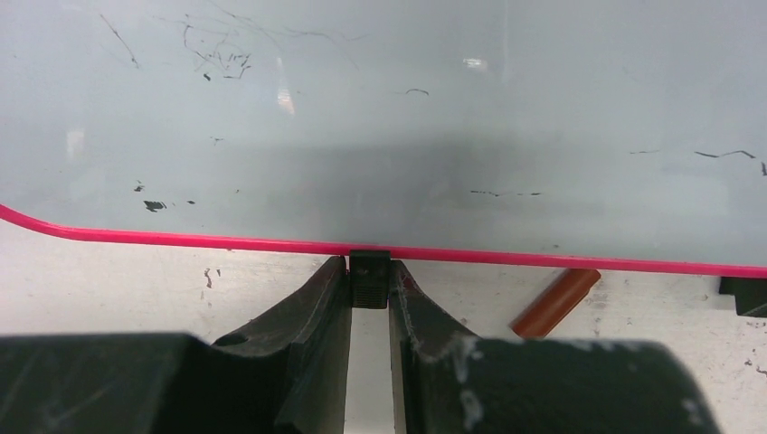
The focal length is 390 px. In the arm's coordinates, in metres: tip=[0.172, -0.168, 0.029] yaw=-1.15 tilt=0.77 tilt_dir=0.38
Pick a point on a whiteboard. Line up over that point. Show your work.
Whiteboard: at (494, 126)
Where the gripper would land: (367, 266)
Error right in the image ≈ 0.051 m
Error up in the image ≈ 0.054 m
Image right, in the arm's axes = (cos(yaw), sin(yaw)) = (cos(-1.15), sin(-1.15)) = (0.408, -0.913)
Image up, in the arm's axes = (-sin(yaw), cos(yaw)) = (0.913, 0.408)
Move = error right × image right + error up × image up = 0.051 × (0.408, -0.913) + 0.054 × (0.913, 0.408) = (0.070, -0.025) m
Target = tip + move = (0.172, -0.168) + (0.070, -0.025) = (0.242, -0.193) m
Distance to move = √(0.070² + (-0.025)²) = 0.074 m
Lined up before moving (within 0.02 m)? 0.074 ≥ 0.02, so no
